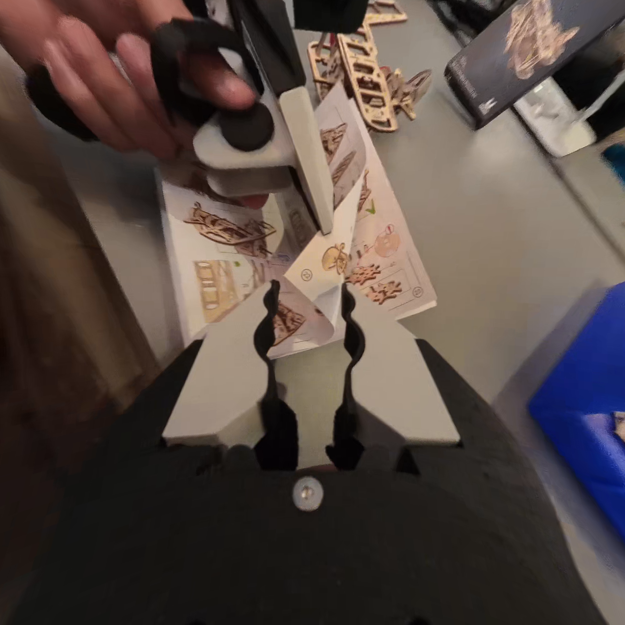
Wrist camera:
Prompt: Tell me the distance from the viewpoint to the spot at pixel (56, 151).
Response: approximately 184 mm

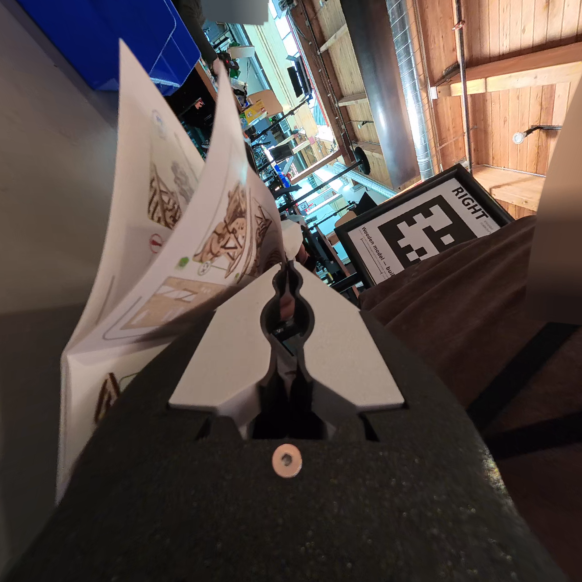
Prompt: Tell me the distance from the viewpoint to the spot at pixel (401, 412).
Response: approximately 63 mm

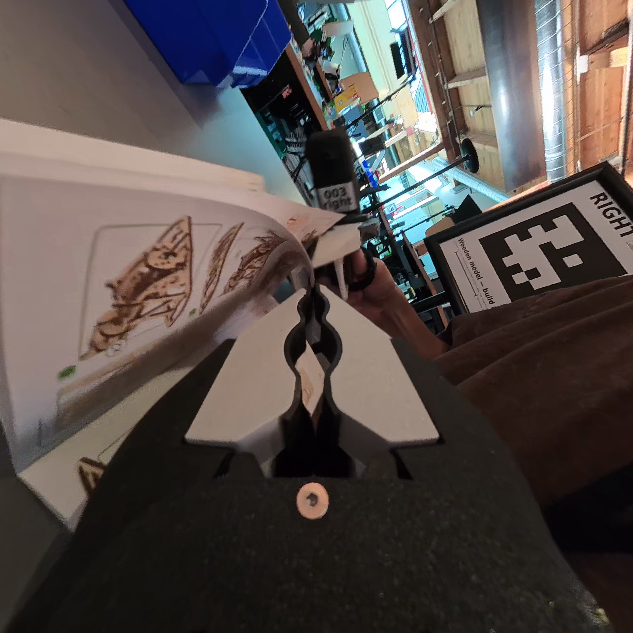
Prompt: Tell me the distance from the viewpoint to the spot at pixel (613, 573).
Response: approximately 165 mm

